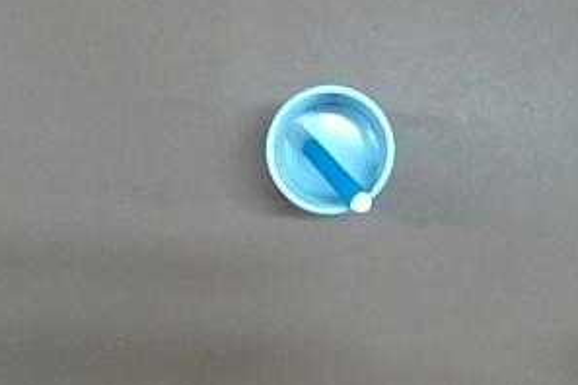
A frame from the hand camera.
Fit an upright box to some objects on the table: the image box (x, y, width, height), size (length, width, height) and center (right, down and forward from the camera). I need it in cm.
light blue cup: [265, 84, 130, 132]; [9.4, 9.1, 11.2]; [3.0, -3.0, 56.9] cm

